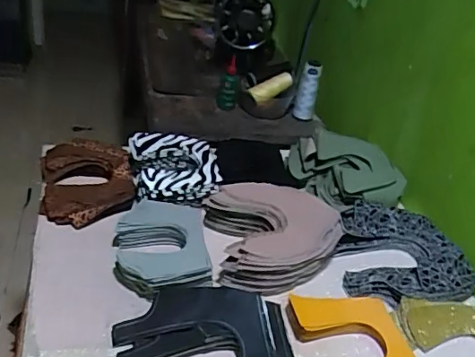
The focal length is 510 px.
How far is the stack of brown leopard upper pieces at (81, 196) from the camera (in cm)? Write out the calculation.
Edge pixels: (42, 182), (133, 182)
True size ≈ 14.3 cm
Apparent size = 133 - 42 = 91 px
Depth = focal length · true size / apparent size = 510 · 14.3 / 91 = 80.1 cm
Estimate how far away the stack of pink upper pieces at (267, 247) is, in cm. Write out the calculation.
Edge pixels: (204, 225), (342, 225)
True size ≈ 19.9 cm
Apparent size = 342 - 204 = 138 px
Depth = focal length · true size / apparent size = 510 · 19.9 / 138 = 73.5 cm
